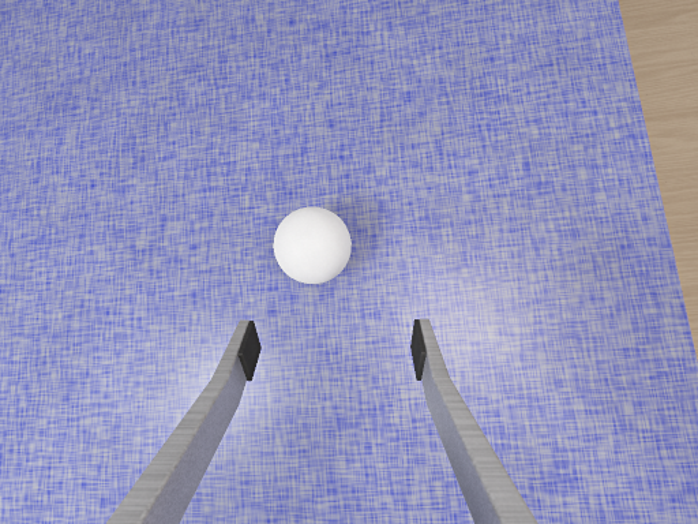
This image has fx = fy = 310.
> To center the gripper on the ball, go left or right?
To center on the ball, the arm must translate left.
> How far left or right should I steer the arm to line up with the spot at x=262, y=272? Measure in mm.
The left-right offset of the spot at x=262, y=272 with respect to the end effector is 87 mm left.
> Compared with the jaws, is the spot at x=7, y=435 on the left or the right?
Aligning the TCP with the spot at x=7, y=435 requires a shift to the left.
> Tell me if the spot at x=87, y=339 is further right than the fingers.
No.
> Along the approach vector, what's the offset from the TCP to the spot at x=87, y=339? Measure in mm.
The spot at x=87, y=339 lies ahead of the gripper tips, along the gripper axis, by 129 mm.
> Moving forward 70 mm along where it's aimed, does the hand stay short of the ball?
Yes.
